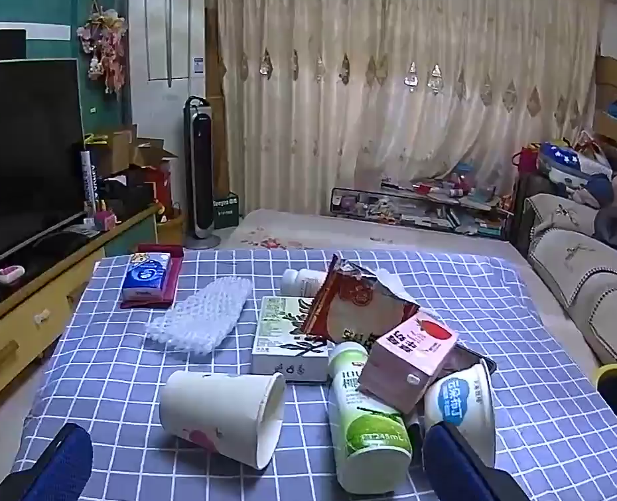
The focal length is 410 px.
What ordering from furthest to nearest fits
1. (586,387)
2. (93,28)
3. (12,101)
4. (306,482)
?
(93,28)
(12,101)
(586,387)
(306,482)

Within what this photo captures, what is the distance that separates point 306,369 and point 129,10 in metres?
2.581

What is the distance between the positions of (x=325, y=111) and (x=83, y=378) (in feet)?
9.005

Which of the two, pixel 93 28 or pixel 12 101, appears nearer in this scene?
pixel 12 101

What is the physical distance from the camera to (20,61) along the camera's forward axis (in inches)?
50.34

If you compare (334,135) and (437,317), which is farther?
(334,135)

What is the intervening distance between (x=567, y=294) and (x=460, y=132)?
153.0 cm

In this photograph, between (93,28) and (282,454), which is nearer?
(282,454)

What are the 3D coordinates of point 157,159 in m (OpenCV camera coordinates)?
(-0.865, -0.558, 2.258)

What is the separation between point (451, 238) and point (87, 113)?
2306mm

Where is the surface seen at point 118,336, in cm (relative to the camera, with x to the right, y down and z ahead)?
(-21.1, 9.2, 41.3)

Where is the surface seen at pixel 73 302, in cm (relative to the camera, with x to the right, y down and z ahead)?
(-96.1, 18.9, 147.7)

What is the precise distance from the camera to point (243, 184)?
302.4 centimetres

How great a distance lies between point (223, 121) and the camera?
2839 millimetres

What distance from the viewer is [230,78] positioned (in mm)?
2768

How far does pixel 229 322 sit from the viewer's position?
16.72 inches

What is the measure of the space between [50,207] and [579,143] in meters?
3.303

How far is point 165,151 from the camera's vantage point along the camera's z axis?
7.509ft

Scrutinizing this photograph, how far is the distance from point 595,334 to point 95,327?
1.675 metres

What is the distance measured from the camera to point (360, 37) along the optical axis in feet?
8.516

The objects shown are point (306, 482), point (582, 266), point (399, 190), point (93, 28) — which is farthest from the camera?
point (399, 190)

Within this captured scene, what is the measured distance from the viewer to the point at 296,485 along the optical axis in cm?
26.1

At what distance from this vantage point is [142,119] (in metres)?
2.326
